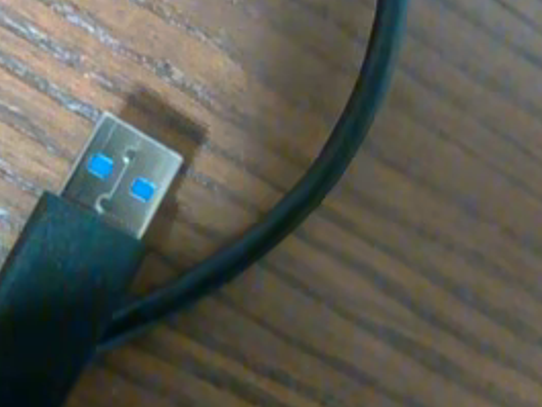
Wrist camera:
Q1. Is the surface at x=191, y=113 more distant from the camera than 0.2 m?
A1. no

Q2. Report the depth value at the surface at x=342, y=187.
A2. 0.106 m

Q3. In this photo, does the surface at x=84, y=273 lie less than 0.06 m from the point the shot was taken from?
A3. no

